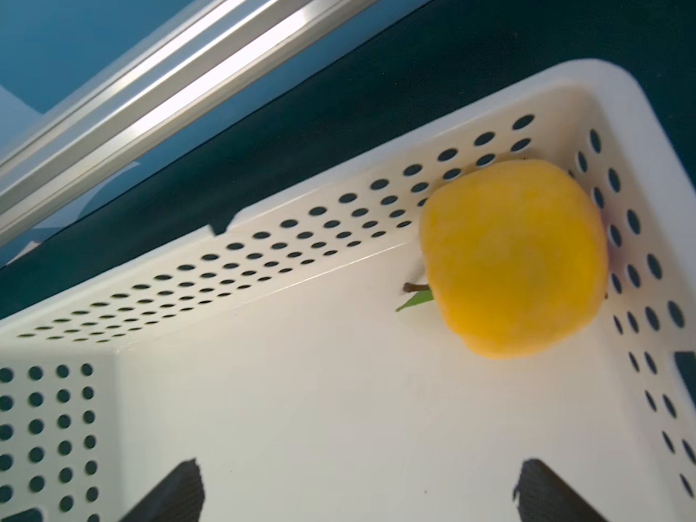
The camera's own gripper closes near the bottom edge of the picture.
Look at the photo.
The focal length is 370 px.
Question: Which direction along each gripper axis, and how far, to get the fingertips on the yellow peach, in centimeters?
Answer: In gripper coordinates, the offset from the fingertips to the yellow peach is 5.7 centimetres right, 3.4 centimetres up and 5.9 centimetres forward.

